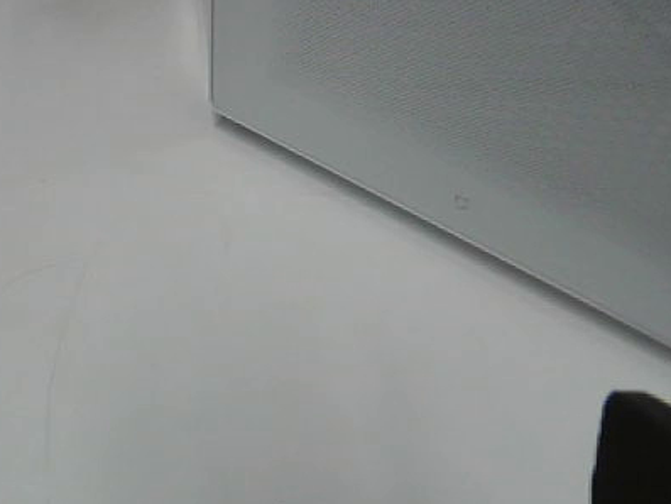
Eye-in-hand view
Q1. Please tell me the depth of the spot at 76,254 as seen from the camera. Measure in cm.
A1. Somewhere near 45.8 centimeters.

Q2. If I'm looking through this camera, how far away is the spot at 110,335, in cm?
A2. 42.3 centimeters or so.

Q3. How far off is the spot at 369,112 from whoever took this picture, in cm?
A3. That's 44.4 centimeters.

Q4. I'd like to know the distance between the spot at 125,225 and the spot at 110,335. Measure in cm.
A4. They're about 8.0 centimeters apart.

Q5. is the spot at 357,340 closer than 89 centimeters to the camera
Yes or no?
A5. yes

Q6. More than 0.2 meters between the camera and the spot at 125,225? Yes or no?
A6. yes

